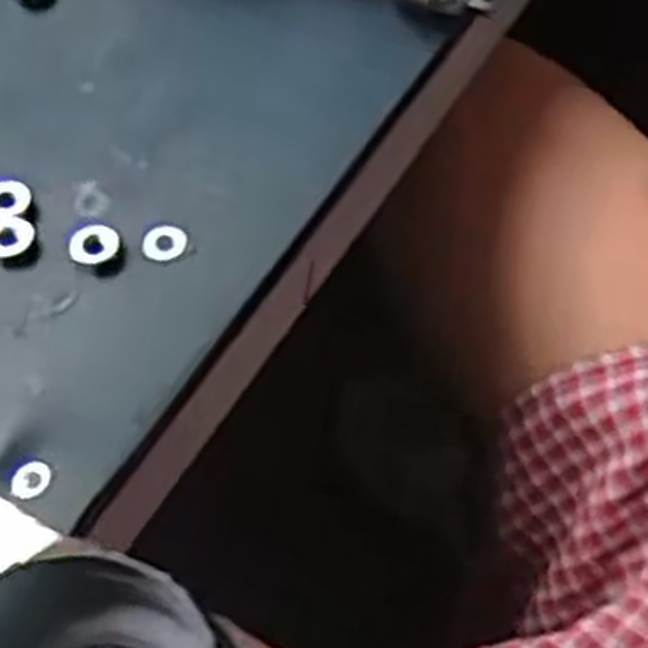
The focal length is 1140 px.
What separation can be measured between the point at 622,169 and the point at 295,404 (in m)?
0.396

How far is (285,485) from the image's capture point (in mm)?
836

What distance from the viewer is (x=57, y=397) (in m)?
0.332

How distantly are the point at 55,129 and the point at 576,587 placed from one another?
24.9cm

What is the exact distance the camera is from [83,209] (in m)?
0.363

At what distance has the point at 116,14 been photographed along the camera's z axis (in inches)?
15.99

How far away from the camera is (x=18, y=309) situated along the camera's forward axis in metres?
0.346

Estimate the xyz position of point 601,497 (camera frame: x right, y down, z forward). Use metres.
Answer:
(0.101, 0.063, 0.406)

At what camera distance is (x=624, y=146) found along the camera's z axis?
1.506ft

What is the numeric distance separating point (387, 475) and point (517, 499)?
373 mm

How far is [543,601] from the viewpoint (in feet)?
1.455

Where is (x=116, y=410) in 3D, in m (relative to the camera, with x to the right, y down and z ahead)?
(-0.058, 0.025, 0.329)

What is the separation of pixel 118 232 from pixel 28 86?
0.069 meters

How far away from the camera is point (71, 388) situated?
0.333 meters

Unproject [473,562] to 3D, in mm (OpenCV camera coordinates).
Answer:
(112, 180, 841)

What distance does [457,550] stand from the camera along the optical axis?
2.754 feet

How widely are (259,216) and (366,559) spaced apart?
0.538m
